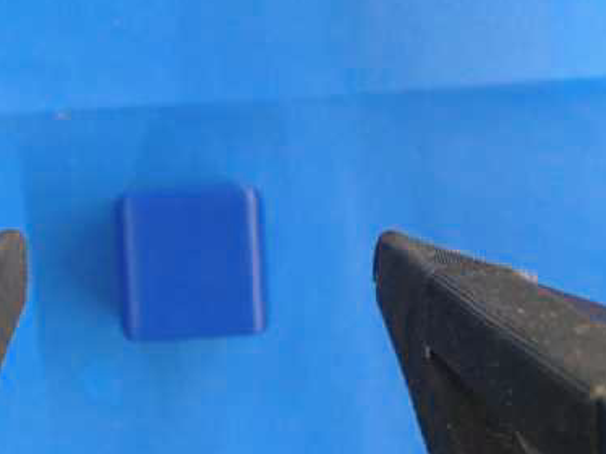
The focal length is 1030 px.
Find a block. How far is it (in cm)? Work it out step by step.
Pixel: (188, 260)
Opposite edges: (187, 188), (195, 337)
Size in pixels = sqrt((195 - 187)^2 + (337 - 188)^2) = 149 px
Actual size ≈ 4.1 cm
Distance = focal length * actual size / size in pixels = 1030 * 4.1 / 149 = 28.3 cm
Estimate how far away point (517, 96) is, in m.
0.321
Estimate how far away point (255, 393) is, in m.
0.324
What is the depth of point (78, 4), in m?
0.315
